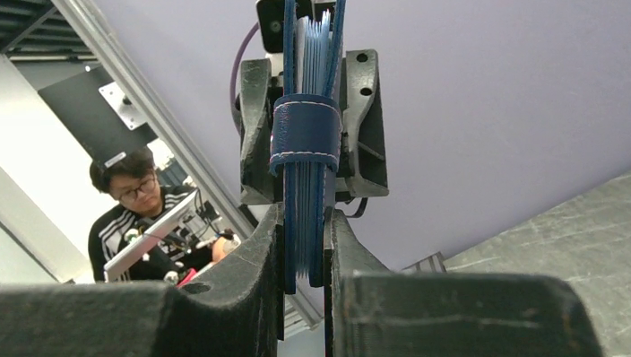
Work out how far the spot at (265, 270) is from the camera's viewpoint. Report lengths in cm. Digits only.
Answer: 8.9
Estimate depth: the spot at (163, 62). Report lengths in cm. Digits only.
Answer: 71.1
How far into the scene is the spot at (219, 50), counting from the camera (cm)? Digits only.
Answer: 69.4
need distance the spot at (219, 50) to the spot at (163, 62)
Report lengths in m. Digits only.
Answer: 0.108
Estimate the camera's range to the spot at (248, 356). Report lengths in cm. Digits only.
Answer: 6.4
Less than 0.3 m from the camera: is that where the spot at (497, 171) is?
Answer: Nope
